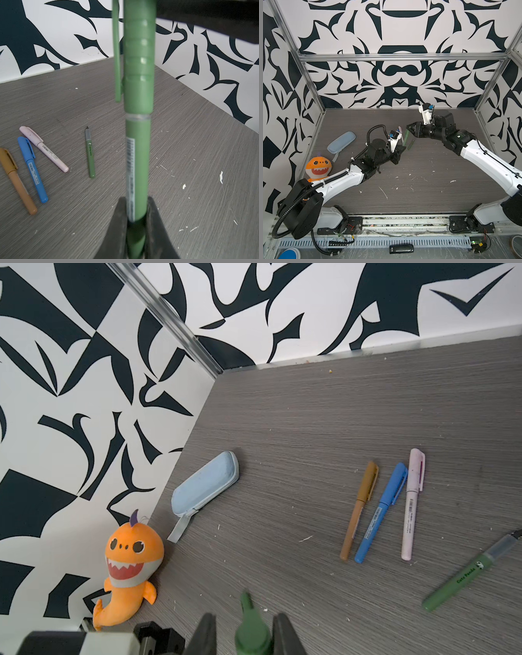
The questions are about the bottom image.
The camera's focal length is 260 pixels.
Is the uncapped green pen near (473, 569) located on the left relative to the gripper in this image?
no
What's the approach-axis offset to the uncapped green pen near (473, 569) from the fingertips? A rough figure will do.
6 inches
